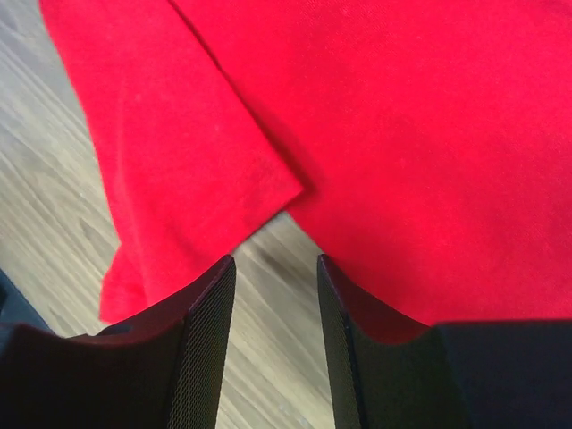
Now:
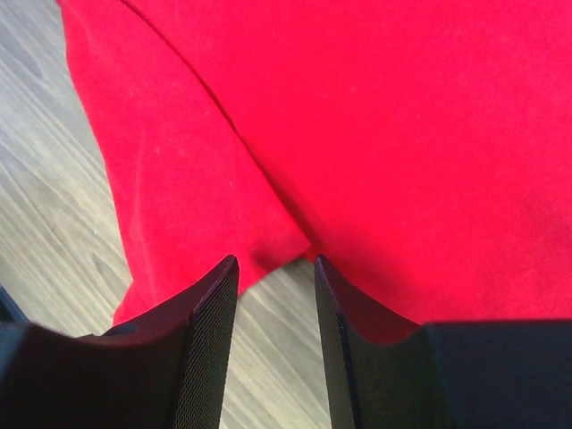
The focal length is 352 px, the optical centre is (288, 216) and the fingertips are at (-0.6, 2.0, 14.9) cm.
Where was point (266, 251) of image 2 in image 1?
[256, 200]
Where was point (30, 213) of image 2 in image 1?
[15, 179]
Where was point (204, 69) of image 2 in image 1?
[184, 2]
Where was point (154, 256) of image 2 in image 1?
[139, 213]
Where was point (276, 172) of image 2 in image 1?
[265, 113]
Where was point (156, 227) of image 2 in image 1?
[140, 181]
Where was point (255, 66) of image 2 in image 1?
out of view
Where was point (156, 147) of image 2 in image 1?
[137, 93]
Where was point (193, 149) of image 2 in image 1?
[176, 92]
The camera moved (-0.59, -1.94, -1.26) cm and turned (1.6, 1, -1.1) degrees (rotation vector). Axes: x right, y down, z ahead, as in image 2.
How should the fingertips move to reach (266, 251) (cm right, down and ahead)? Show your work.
Match in image 1: (256, 200)
Lens distortion: small
Corrected for the turn = (256, 200) rotated by (-1.6, -1, 1.1) degrees = (250, 209)
Disparity in y = 209 - 251 = -42 px
Pixels from centre = 209 - 216 = -7 px
Depth = (focal length × move down - pixels from centre × move ahead) / disparity = (352 × (-1.94) - (-7) × (-1.26)) / (-42) = (-682.88 - 8.82) / (-42) = -691.7 / (-42) = 16.5 cm
Right of the camera = (x - centre x) × depth / focal length = (266 - 288) × 16.5 / 352 = -1.0 cm
Down from the camera = (y - centre y) × depth / focal length = (251 - 216) × 16.5 / 352 = 1.6 cm
From the fingertips = (right, down, depth) - fingertips = (-1.0, 1.6, 16.5) - (-0.6, 2.0, 14.9) = (-0.4, -0.4, 1.6) cm
Between the fingers? maybe
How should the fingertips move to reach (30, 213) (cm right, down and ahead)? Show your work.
Match in image 1: (15, 179)
Lens distortion: small
Corrected for the turn = (15, 179) rotated by (-1.6, -1, 1.1) degrees = (6, 183)
Disparity in y = 183 - 213 = -30 px
Pixels from centre = 183 - 216 = -33 px
Depth = (focal length × move down - pixels from centre × move ahead) / disparity = (352 × (-1.94) - (-33) × (-1.26)) / (-30) = (-682.88 - 41.58) / (-30) = -724.46 / (-30) = 24.1 cm
Right of the camera ≈ -17.9 cm
Down from the camera ≈ -0.2 cm
From the fingertips = (right, down, depth) - fingertips = (-17.9, -0.2, 24.1) - (-0.6, 2.0, 14.9) = (-17.3, -2.2, 9.2) cm
Between the fingers? no
